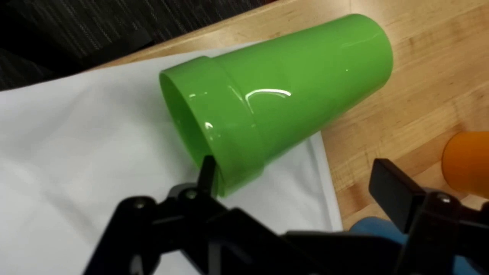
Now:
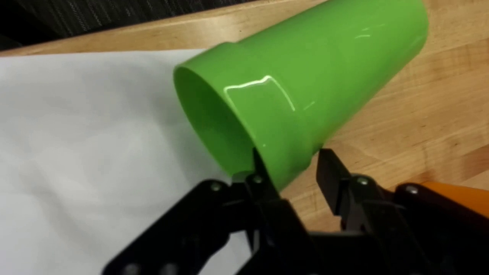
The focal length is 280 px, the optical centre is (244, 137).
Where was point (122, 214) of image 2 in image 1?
hidden
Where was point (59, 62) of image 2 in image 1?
[155, 65]
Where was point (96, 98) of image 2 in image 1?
hidden
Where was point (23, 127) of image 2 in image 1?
[132, 122]
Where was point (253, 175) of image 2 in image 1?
on the gripper
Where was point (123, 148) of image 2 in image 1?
hidden
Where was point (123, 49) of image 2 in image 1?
[199, 48]
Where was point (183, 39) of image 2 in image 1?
[244, 34]
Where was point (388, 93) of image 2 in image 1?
[417, 58]
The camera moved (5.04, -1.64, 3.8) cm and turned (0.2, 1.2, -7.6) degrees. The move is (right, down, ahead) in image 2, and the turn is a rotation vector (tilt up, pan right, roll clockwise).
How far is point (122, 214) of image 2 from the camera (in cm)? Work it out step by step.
In image 1: hidden, so can't triangulate
Depth ≈ 19.5 cm
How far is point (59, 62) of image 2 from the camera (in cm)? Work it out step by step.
In image 1: (155, 65)
Lens distortion: small
Without the rotation = (155, 65) rotated by (-0.2, -1.2, 7.6) degrees = (159, 54)
Shift in x = 159 - 59 = 100 px
Pixels from centre = 159 - 244 = -85 px
Depth = (focal length × move right - pixels from centre × move ahead) / shift = (280 × 5.04 - (-85) × 3.8) / 100 = (1411.2 - (-323)) / 100 = 1734.2 / 100 = 17.3 cm
